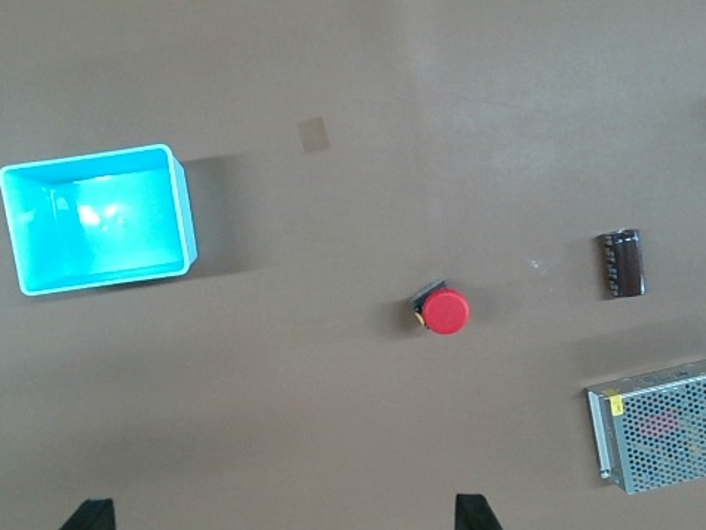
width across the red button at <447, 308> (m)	0.04
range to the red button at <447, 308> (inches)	19
